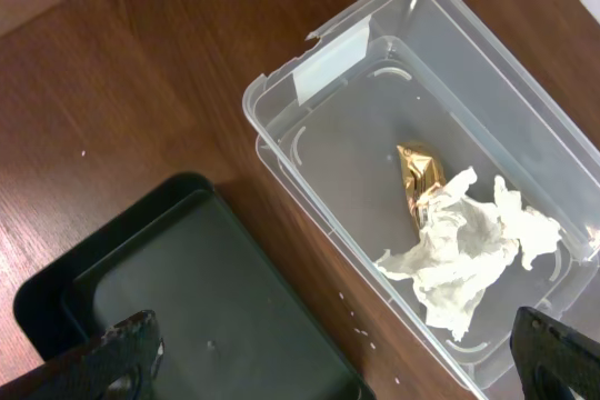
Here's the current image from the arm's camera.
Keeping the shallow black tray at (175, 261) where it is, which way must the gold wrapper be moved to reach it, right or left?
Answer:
left
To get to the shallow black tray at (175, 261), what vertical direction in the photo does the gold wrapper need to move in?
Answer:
down
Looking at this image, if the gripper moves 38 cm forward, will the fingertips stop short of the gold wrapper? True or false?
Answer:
false
